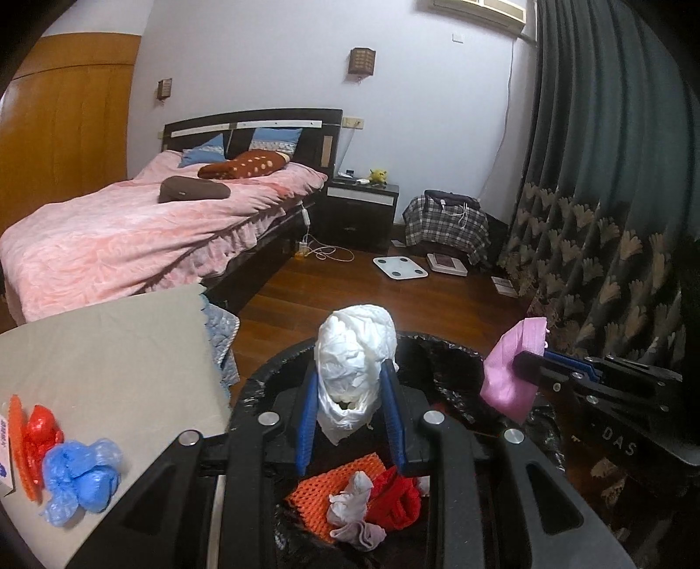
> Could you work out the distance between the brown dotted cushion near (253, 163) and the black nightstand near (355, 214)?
0.76 m.
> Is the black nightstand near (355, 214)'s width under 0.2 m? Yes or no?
No.
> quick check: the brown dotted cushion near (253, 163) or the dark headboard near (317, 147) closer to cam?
The brown dotted cushion.
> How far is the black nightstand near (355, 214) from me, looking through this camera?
1.76 m.
